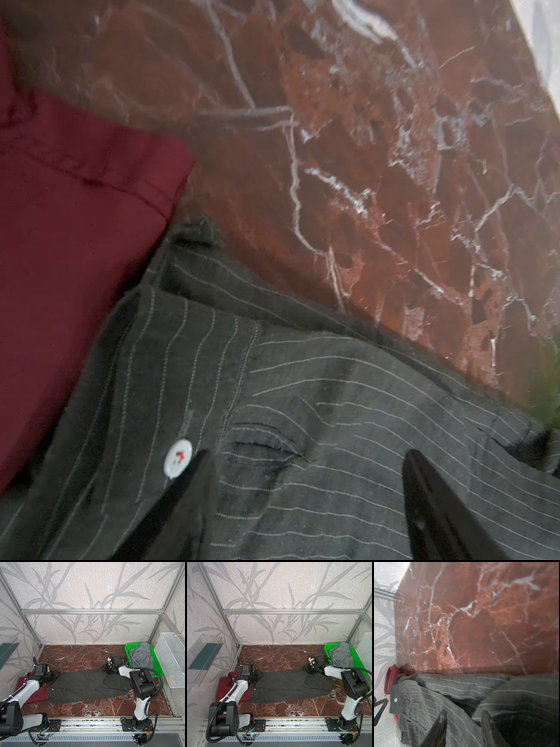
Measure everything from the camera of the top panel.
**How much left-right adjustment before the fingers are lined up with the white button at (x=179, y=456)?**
Left 4.6 centimetres.

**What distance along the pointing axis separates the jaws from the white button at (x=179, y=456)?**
1.6 centimetres.

